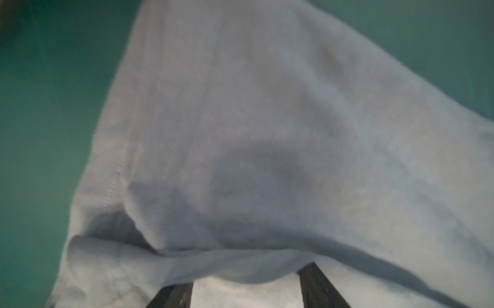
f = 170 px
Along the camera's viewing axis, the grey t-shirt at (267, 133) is 9.4 centimetres out.
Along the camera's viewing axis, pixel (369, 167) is 10.3 centimetres out.
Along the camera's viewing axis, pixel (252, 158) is 9.8 centimetres out.
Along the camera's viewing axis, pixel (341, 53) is 9.1 centimetres out.
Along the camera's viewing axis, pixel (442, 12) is 8.9 centimetres out.
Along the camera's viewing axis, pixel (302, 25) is 8.8 centimetres out.
